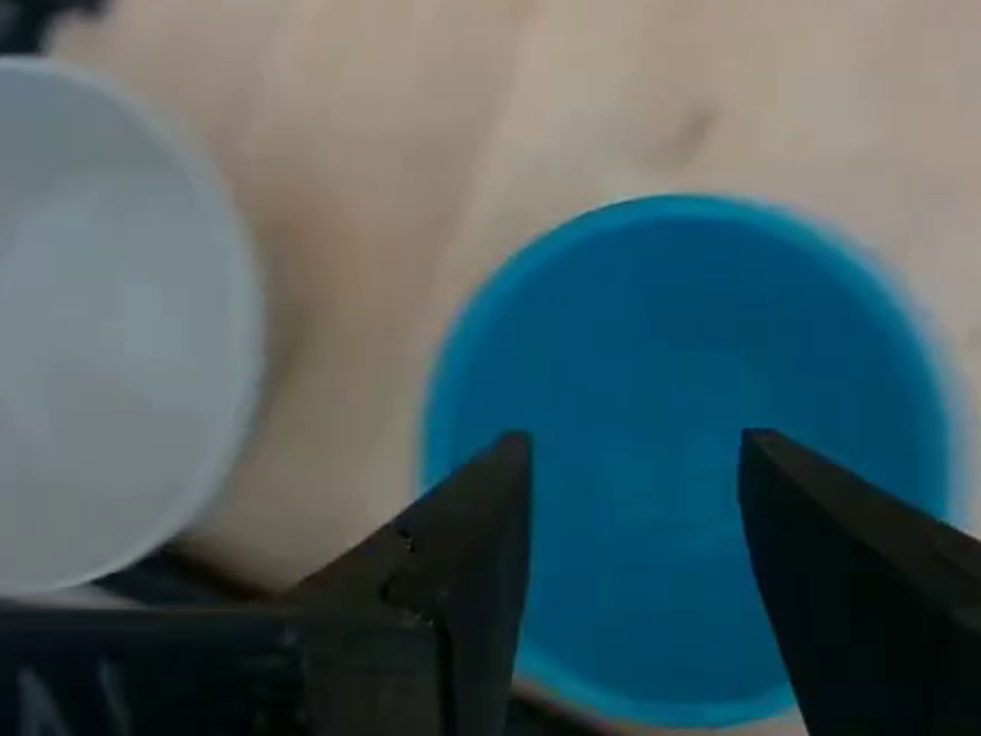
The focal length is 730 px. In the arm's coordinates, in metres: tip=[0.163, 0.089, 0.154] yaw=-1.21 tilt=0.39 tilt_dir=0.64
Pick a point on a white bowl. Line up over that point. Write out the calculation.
White bowl: at (48, 293)
Going straight down, the gripper lands at: (643, 390)
Offset right in the image ≈ -0.242 m
Offset up in the image ≈ 0.038 m
Image right, in the arm's axes = (cos(yaw), sin(yaw)) = (cos(-1.21), sin(-1.21)) = (0.353, -0.936)
Image up, in the arm's axes = (-sin(yaw), cos(yaw)) = (0.936, 0.353)
Move = offset right · image right + offset up · image up = -0.242 · (0.353, -0.936) + 0.038 · (0.936, 0.353) = (-0.050, 0.240) m
Target = tip + move = (0.163, 0.089) + (-0.050, 0.240) = (0.113, 0.329) m
Distance to move = √((-0.050)² + 0.240²) = 0.245 m
Already lined up (within 0.02 m)? 0.245 ≥ 0.02, so no
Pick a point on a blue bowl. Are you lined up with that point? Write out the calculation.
Blue bowl: at (687, 320)
Going straight down, the gripper lands at: (643, 390)
Offset right in the image ≈ 0.015 m
Offset up in the image ≈ 0.025 m
Image right, in the arm's axes = (cos(yaw), sin(yaw)) = (cos(-1.21), sin(-1.21)) = (0.353, -0.936)
Image up, in the arm's axes = (-sin(yaw), cos(yaw)) = (0.936, 0.353)
Move = offset right · image right + offset up · image up = 0.015 · (0.353, -0.936) + 0.025 · (0.936, 0.353) = (0.029, -0.005) m
Target = tip + move = (0.163, 0.089) + (0.029, -0.005) = (0.192, 0.084) m
Distance to move = √(0.029² + (-0.005)²) = 0.029 m
Lined up (within 0.02 m)? 0.029 ≥ 0.02, so no
